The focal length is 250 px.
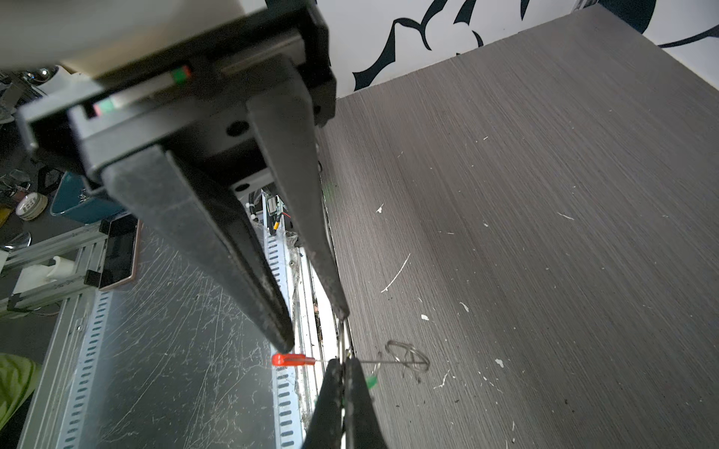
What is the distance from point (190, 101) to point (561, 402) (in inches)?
17.97

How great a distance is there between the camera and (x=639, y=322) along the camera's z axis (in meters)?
0.323

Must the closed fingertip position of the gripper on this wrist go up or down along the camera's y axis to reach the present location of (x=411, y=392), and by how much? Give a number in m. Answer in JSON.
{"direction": "down", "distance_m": 0.161}

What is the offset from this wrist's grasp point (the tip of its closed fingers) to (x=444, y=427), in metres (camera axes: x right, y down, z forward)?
(0.130, 0.189, 0.225)

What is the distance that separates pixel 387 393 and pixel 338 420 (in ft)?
1.094

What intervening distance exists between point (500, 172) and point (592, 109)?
21.4 cm

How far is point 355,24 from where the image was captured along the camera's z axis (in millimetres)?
569

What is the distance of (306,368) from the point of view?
1.244 feet

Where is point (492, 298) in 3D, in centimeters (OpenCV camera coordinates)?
(22.0, 9.8, 36.9)

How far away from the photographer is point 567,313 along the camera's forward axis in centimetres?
34.3

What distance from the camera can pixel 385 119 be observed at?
0.563 meters

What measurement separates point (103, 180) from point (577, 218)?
0.541 meters

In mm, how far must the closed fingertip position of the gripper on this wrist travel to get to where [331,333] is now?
319

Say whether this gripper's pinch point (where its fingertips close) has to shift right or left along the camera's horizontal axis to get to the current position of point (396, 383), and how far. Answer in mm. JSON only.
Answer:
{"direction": "right", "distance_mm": 75}

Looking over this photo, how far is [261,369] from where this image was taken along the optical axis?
15.37 inches

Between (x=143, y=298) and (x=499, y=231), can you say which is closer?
(x=499, y=231)

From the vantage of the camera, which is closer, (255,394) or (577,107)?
(255,394)

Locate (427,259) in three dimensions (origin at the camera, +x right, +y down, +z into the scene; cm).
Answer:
(13.8, 5.0, 41.3)

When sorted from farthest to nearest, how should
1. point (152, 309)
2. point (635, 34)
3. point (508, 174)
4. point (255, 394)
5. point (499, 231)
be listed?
1. point (635, 34)
2. point (152, 309)
3. point (508, 174)
4. point (499, 231)
5. point (255, 394)

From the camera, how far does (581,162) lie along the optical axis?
42.8cm

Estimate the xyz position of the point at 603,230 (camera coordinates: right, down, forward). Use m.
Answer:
(0.392, 0.004, 0.377)

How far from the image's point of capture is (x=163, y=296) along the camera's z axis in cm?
48.3

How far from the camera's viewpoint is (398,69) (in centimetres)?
67.3

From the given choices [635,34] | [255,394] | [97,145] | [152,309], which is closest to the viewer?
[97,145]

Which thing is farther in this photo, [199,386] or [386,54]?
[386,54]

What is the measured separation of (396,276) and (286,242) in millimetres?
210

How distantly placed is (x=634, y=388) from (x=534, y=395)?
109 mm
